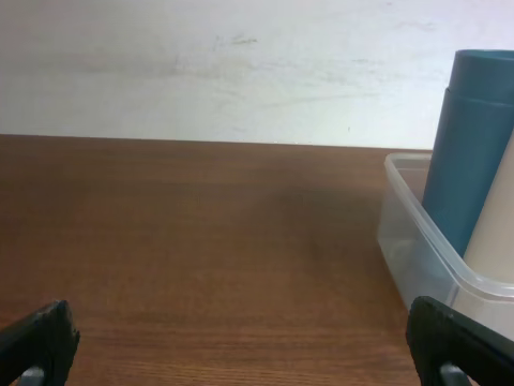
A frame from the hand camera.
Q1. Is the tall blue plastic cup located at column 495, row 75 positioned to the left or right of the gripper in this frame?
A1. right

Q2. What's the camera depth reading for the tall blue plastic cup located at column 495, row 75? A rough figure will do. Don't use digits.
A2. ten inches

